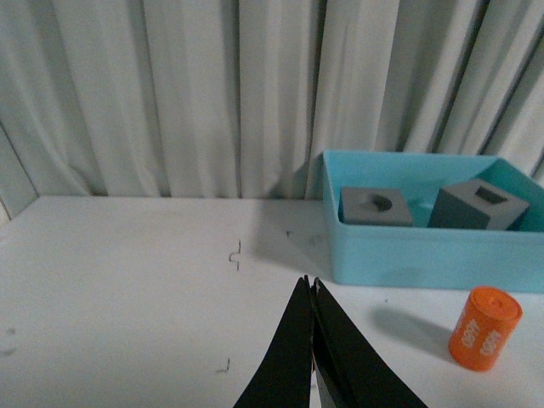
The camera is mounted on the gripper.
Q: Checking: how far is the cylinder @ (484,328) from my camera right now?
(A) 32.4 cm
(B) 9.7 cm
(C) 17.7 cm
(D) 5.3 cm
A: (A) 32.4 cm
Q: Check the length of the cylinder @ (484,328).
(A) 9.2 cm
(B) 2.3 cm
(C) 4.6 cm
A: (A) 9.2 cm
